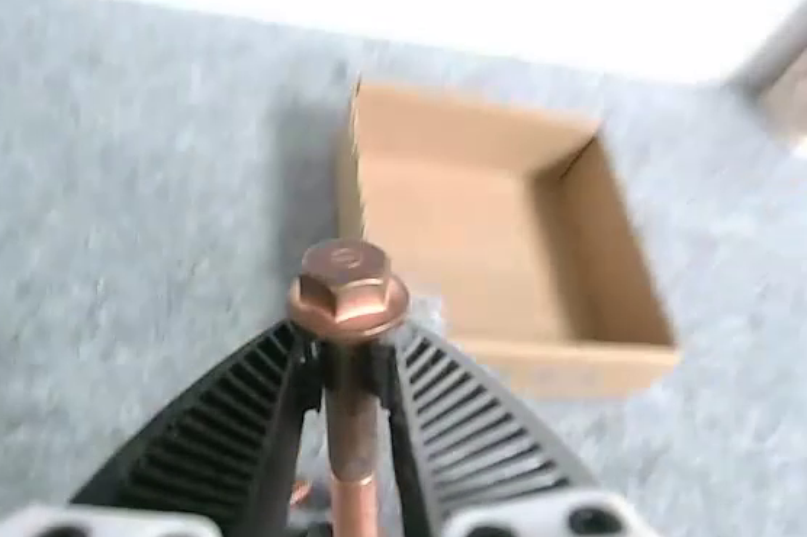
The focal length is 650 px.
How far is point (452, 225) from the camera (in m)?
0.37
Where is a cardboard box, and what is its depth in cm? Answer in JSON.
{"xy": [492, 203], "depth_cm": 39.4}
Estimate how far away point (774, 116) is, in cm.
55.3
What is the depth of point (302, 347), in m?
0.11
